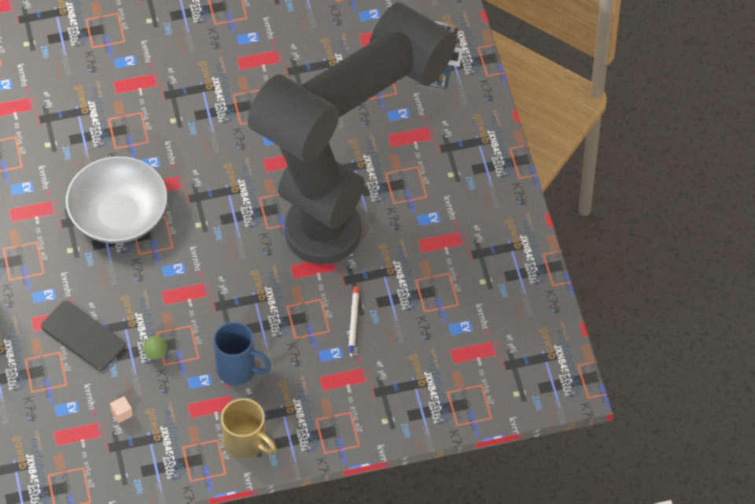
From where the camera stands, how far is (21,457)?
5129 millimetres

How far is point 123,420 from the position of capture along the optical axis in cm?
516.7

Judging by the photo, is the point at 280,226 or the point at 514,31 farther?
the point at 514,31

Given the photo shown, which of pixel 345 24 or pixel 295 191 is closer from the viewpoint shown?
pixel 295 191

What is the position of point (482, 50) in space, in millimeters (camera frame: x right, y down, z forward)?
(204, -392, 5601)

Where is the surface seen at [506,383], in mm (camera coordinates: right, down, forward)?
(232, 238, 5207)

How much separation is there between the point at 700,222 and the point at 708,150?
0.643ft

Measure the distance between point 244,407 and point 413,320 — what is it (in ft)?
1.221

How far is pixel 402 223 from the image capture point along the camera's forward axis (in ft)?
17.683

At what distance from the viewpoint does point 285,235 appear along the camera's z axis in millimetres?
5371

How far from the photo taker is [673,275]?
640.2cm

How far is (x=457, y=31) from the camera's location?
5389mm

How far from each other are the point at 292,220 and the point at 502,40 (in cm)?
100.7

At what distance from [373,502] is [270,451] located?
104.4 centimetres

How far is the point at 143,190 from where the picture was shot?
541.7 cm

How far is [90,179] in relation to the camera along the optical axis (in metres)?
5.414

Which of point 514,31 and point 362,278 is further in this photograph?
point 514,31
